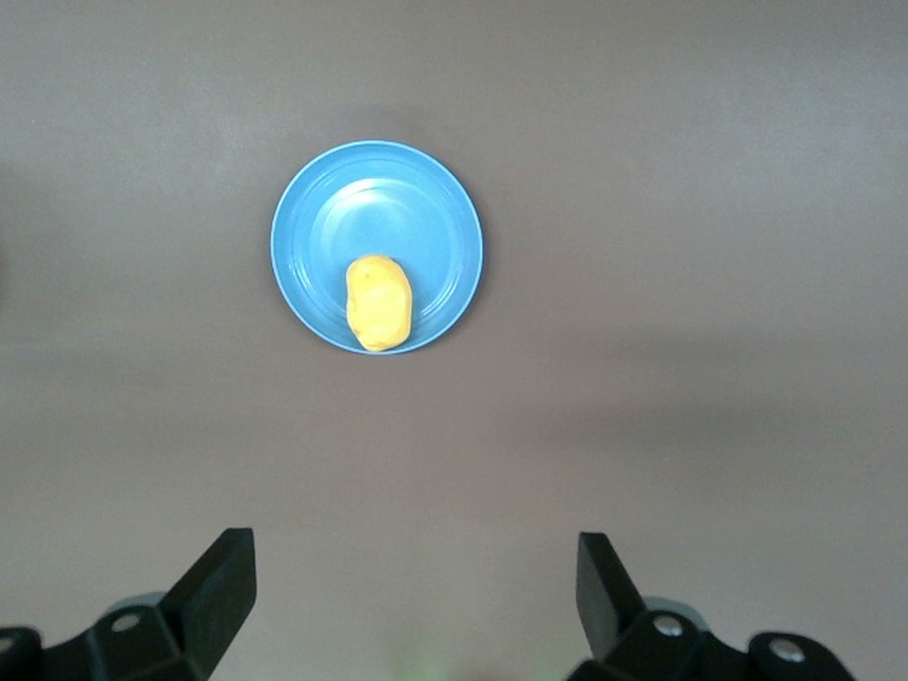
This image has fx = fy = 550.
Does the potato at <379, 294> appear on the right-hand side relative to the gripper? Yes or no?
no
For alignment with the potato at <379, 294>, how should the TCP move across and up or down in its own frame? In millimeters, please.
Shift 56 millimeters to the left and 64 millimeters up.
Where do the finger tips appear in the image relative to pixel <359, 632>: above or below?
In the image, the finger tips are above pixel <359, 632>.
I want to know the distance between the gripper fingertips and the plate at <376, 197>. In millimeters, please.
I estimate 418 millimeters.
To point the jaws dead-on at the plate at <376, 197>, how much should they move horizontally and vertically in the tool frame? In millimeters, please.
To center the plate at <376, 197> on the tool axis, the gripper moves 63 millimeters to the left and 155 millimeters up.
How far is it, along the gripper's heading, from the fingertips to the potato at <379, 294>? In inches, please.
13.4 inches.
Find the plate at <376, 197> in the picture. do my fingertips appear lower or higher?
The fingertips are lower in the picture.
